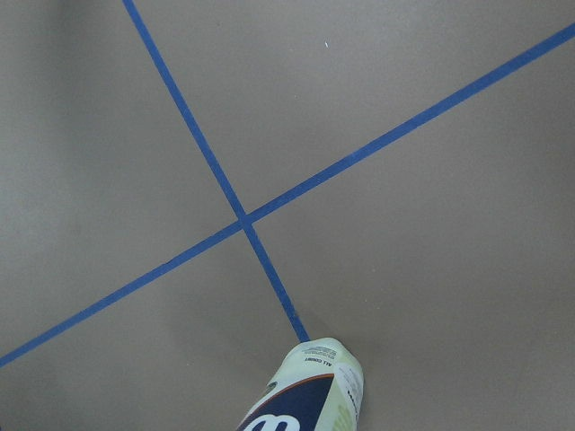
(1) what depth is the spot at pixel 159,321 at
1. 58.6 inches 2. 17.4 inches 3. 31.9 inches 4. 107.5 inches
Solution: 2.
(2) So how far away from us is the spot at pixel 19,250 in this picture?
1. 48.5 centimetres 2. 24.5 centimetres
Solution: 1.
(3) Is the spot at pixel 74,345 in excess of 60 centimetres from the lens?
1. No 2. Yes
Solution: 1.
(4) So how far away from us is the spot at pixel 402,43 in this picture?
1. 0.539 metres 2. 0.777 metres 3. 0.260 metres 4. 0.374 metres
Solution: 4.
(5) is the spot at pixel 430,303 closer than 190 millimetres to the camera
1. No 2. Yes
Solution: 1.
